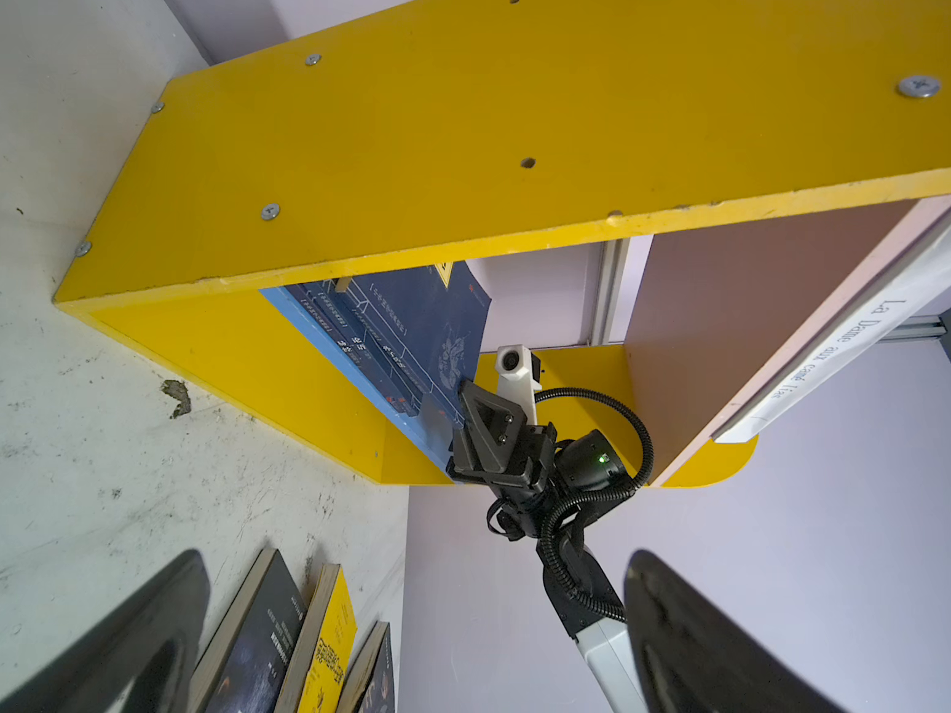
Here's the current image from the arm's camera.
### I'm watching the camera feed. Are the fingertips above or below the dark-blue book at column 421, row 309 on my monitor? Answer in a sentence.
In the picture, the fingertips are below the dark-blue book at column 421, row 309.

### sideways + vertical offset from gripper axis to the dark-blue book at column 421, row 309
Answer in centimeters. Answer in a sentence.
To line the gripper up with the dark-blue book at column 421, row 309 in its own frame, it should move 0.4 centimetres to the right and 3.1 centimetres down.

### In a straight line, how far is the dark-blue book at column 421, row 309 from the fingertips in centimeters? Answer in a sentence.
The gap between the jaw tips and the dark-blue book at column 421, row 309 is about 22.1 centimetres.

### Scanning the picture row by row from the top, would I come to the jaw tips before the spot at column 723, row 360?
No.

